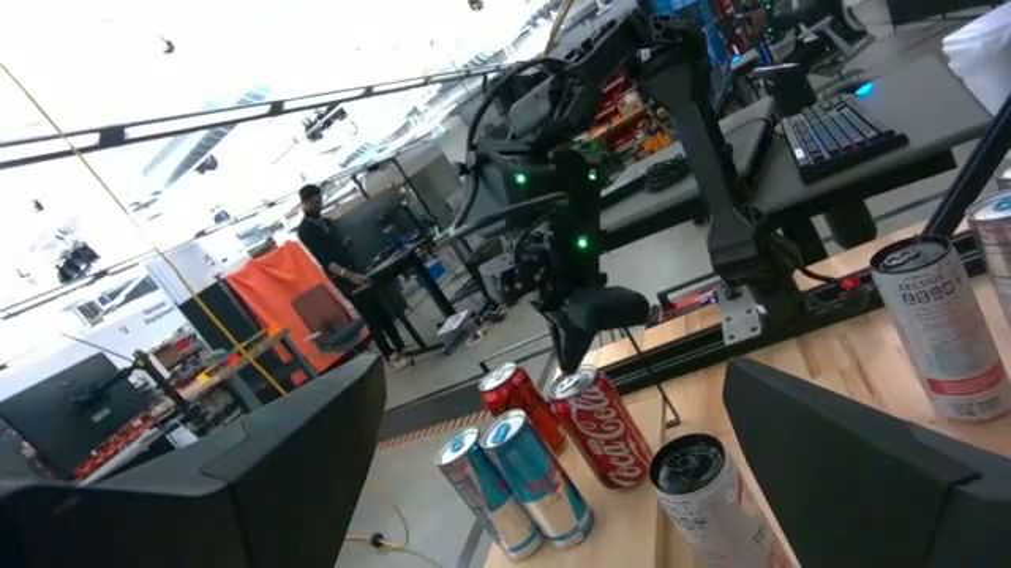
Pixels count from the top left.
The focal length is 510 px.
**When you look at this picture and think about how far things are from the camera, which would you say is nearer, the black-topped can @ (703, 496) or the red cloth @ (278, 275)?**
the black-topped can

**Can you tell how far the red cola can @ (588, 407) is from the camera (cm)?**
50.2 centimetres

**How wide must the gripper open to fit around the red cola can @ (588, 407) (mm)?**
61 millimetres

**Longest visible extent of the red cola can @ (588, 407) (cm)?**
13.1 centimetres

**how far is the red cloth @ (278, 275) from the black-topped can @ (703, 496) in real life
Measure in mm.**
4904 millimetres

